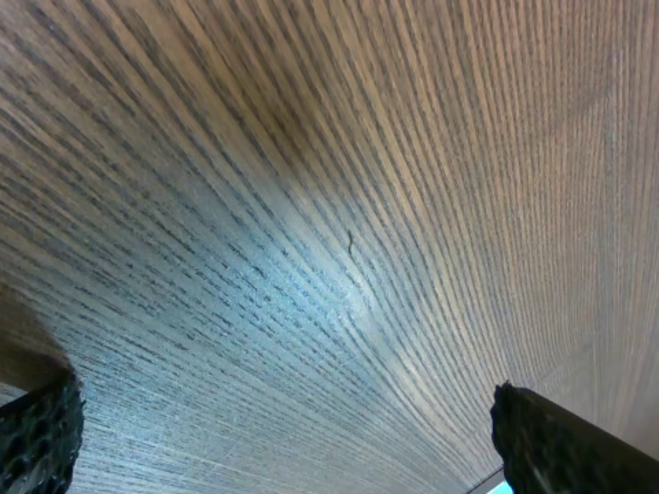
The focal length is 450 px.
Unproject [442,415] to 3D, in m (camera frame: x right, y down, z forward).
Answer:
(0.051, 0.076, 0.204)

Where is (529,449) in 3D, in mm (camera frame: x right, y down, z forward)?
(39, 40, 89)

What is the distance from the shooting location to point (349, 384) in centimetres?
14.9

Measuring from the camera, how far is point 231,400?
123mm

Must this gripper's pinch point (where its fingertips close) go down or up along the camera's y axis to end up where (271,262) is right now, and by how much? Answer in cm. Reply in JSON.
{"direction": "up", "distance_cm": 3.0}

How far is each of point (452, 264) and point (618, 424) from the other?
0.384 m

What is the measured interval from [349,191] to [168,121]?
1.73 inches

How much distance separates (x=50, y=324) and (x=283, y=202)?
2.06 inches

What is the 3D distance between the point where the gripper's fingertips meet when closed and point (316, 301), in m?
0.031

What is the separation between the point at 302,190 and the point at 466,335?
104 mm

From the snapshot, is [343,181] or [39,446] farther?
[343,181]

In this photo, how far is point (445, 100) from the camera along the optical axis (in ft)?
0.337

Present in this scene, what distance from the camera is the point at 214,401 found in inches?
4.72

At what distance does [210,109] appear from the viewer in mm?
76

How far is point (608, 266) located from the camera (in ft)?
0.664

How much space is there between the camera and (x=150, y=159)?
2.98 inches

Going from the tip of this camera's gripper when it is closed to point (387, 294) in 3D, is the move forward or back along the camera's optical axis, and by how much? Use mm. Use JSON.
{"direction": "forward", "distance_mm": 37}

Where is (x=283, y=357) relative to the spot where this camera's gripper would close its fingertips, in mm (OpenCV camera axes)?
(-5, -3, 29)

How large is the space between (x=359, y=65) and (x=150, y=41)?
39 mm

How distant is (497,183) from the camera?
0.424 ft

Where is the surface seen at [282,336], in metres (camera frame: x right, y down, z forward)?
(-0.013, 0.024, 0.119)

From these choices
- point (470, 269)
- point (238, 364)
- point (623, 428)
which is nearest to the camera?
point (238, 364)

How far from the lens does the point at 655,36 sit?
0.128m

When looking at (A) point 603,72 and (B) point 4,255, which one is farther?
(A) point 603,72

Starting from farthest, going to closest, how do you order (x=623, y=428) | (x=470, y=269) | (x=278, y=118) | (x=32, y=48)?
(x=623, y=428), (x=470, y=269), (x=278, y=118), (x=32, y=48)

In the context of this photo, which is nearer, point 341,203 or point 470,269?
point 341,203
